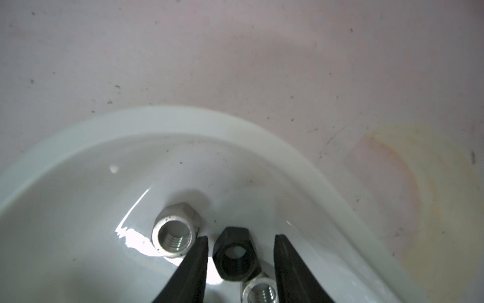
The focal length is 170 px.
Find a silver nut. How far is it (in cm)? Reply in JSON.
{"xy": [177, 222], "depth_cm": 9.8}
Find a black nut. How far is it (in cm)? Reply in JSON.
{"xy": [237, 267], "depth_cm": 9.8}
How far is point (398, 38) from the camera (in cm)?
10.8
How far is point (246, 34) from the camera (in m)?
0.099
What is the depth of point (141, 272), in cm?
10.2
